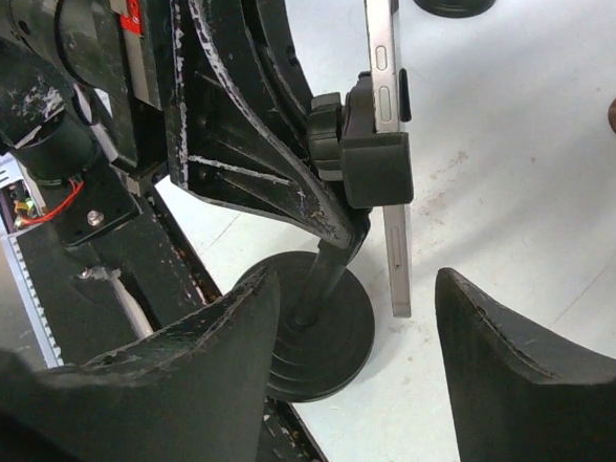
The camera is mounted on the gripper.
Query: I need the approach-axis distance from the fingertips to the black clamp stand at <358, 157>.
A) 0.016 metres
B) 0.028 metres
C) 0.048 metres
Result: B)
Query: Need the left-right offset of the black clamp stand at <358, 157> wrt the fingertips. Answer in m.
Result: 0.001 metres right
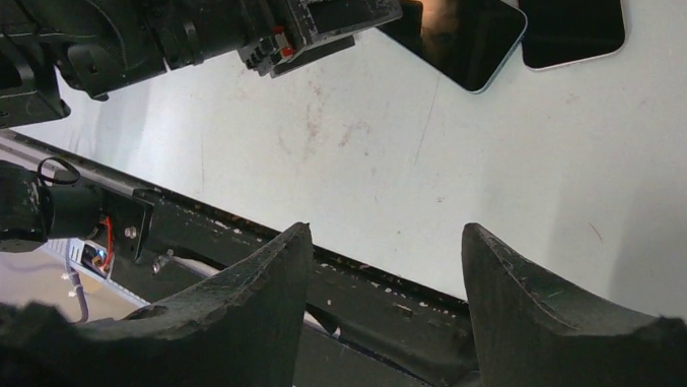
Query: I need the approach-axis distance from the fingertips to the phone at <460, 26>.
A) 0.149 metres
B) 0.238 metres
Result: B)
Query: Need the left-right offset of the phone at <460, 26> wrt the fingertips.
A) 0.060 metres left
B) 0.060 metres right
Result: B)
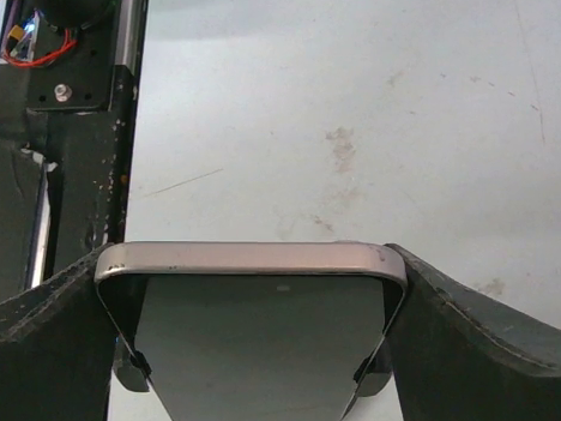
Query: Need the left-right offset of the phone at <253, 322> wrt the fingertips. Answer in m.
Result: 0.001 metres right
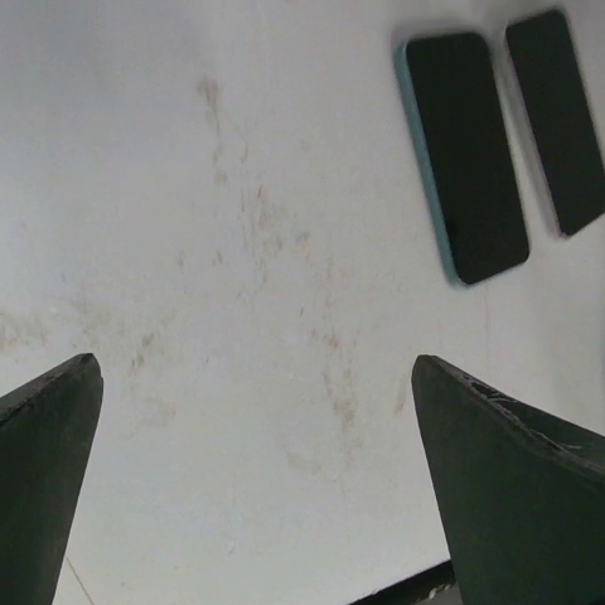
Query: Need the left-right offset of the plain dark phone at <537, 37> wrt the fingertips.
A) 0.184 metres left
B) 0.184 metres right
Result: B)
